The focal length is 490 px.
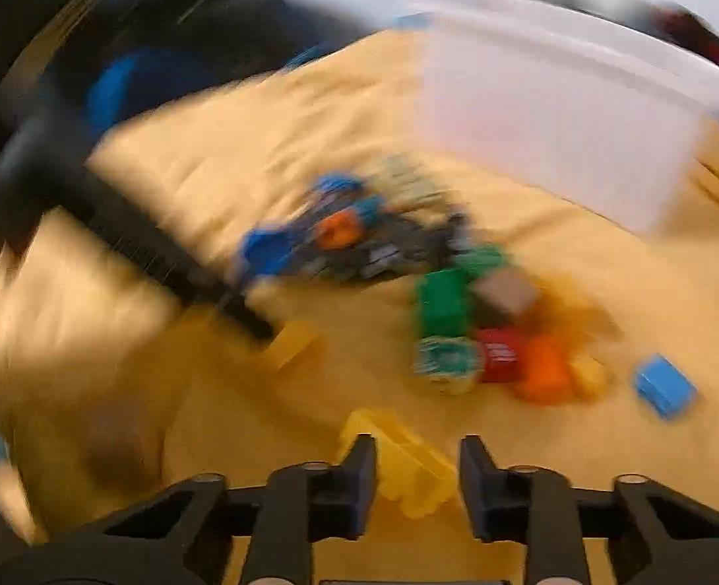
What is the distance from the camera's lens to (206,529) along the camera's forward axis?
0.233 feet

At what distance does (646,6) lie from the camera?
536 millimetres

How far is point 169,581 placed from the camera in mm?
54

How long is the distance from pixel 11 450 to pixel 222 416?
0.12 meters

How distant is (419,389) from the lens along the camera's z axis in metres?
0.23

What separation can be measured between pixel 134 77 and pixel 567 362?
729 millimetres

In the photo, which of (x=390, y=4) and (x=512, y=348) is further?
(x=390, y=4)

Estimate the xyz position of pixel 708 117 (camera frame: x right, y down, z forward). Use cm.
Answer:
(22.3, -12.3, 25.0)

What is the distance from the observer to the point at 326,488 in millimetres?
92

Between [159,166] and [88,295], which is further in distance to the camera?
[159,166]

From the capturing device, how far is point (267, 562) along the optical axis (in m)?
0.06

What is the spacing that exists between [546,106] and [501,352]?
0.659 feet

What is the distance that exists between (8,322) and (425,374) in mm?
266

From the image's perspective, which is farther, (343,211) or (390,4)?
(390,4)

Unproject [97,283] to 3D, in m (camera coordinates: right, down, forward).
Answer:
(-0.166, -0.009, 0.280)

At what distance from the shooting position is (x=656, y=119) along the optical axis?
0.27 meters

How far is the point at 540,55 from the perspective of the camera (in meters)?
0.30

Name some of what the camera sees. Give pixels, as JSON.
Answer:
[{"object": "flat yellow brick", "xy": [405, 466]}]
